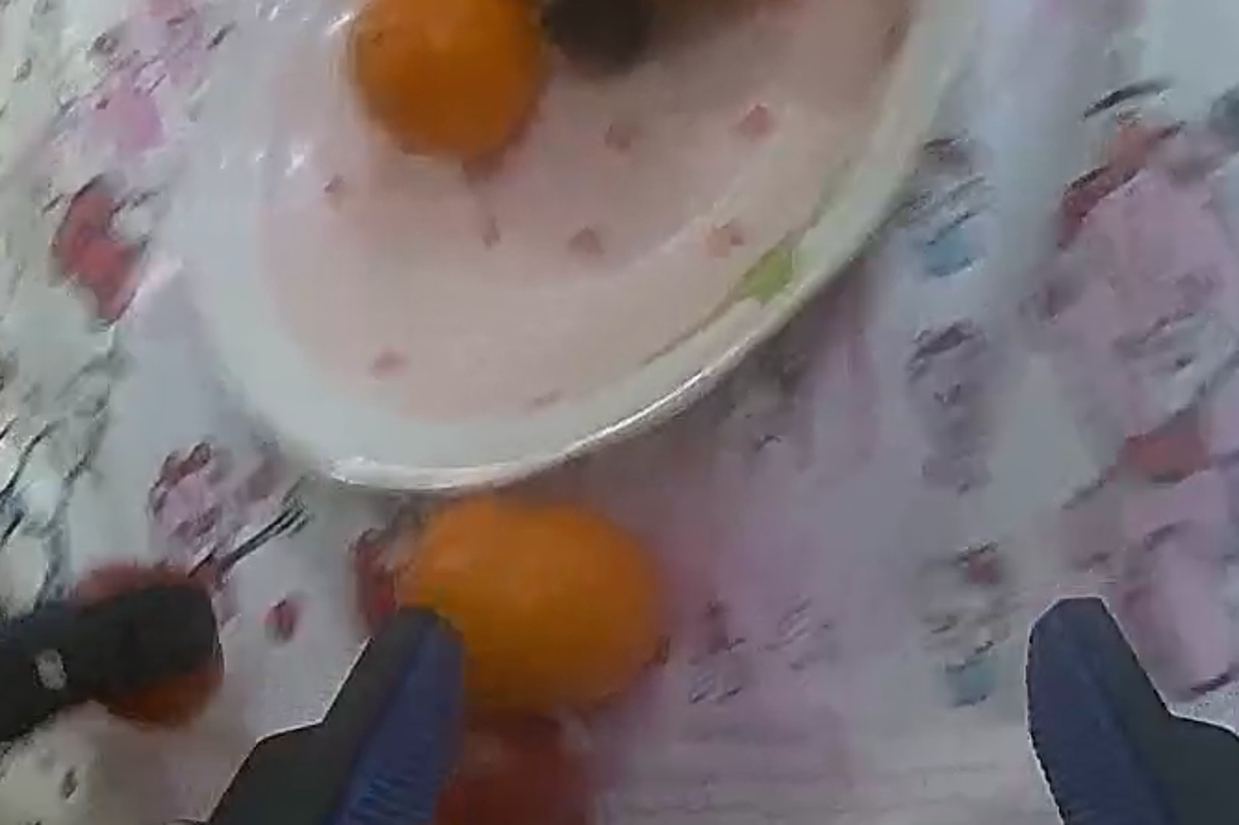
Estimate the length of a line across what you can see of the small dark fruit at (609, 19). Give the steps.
Physical span ≈ 2.5 cm
Edges: (540, 19), (653, 19)
Apparent span = 653 − 540 = 113 px
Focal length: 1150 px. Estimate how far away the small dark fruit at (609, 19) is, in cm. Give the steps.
Distance from the camera = focal length × physical span / apparent span = 1150 × 2.5 / 113 = 25.4 cm
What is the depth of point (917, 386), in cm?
18.9
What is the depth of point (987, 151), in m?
0.20
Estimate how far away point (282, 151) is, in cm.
27.0
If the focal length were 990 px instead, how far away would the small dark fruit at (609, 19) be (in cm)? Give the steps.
Distance from the camera = focal length × physical span / apparent span = 990 × 2.5 / 113 = 21.9 cm
